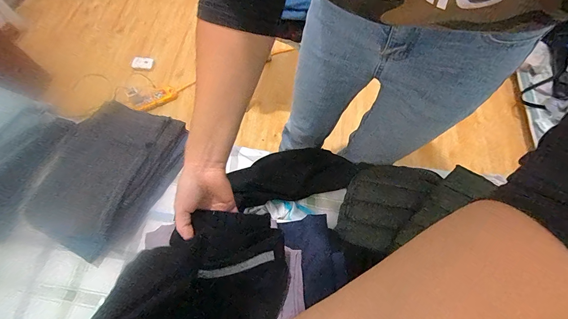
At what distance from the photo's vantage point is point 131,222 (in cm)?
58.5

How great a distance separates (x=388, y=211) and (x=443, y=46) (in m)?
0.291

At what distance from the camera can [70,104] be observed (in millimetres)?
1246

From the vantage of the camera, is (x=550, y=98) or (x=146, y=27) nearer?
(x=550, y=98)

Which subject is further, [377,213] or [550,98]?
[550,98]

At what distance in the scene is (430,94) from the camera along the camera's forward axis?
1.468 feet

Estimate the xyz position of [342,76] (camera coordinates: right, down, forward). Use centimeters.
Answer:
(10.8, -15.2, 52.4)

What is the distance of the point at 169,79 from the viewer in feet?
4.566

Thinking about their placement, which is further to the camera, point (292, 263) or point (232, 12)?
point (292, 263)

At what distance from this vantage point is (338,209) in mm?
591

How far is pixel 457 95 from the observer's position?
0.436 m

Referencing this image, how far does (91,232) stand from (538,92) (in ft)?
4.971

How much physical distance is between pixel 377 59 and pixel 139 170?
1.632 feet

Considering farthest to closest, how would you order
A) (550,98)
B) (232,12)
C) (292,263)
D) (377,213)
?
(550,98) > (377,213) > (292,263) > (232,12)

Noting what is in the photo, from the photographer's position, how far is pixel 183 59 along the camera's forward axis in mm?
1416

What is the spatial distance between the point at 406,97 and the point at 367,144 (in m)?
0.164

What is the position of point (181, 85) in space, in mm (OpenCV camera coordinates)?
(-516, -373, 1437)

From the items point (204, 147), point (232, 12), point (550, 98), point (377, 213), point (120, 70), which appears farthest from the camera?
point (120, 70)

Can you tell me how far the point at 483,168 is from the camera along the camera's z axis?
3.767 ft

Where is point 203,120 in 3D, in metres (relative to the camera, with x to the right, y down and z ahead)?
(-0.096, -0.046, 0.339)

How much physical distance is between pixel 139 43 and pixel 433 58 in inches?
57.49

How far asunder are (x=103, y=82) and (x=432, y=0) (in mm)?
1570

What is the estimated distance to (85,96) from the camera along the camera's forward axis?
136.6cm
